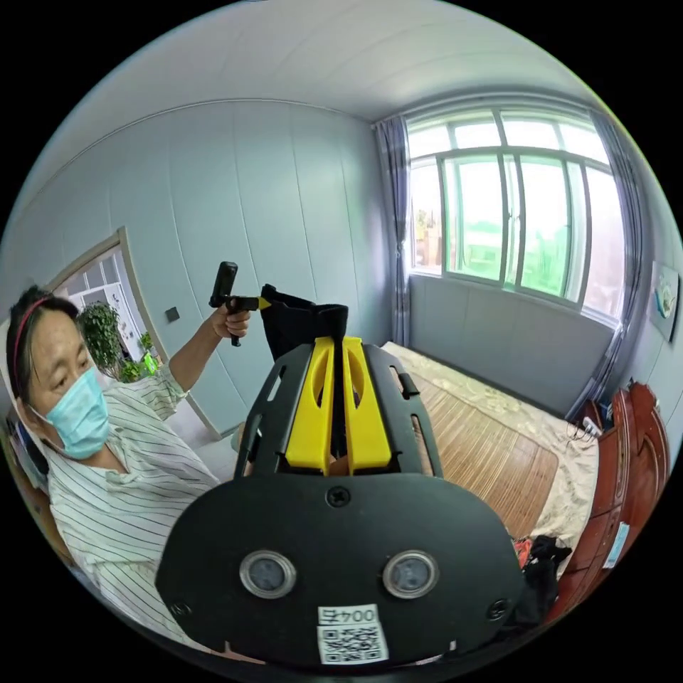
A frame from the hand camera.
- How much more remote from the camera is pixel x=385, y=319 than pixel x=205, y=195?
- Just about 1.82 m.
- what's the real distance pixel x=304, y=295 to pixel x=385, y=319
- Estimated: 1.40 m.
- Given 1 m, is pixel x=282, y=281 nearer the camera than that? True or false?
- false
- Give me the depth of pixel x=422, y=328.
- 2.66 m from the camera.
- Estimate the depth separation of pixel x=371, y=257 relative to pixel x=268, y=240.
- Just about 0.79 m.
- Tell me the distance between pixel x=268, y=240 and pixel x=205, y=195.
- Around 0.75 m, point to point.
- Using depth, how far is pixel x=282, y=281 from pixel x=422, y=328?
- The distance is about 1.93 m.
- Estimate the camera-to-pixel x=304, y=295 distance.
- Its depth is about 2.11 m.
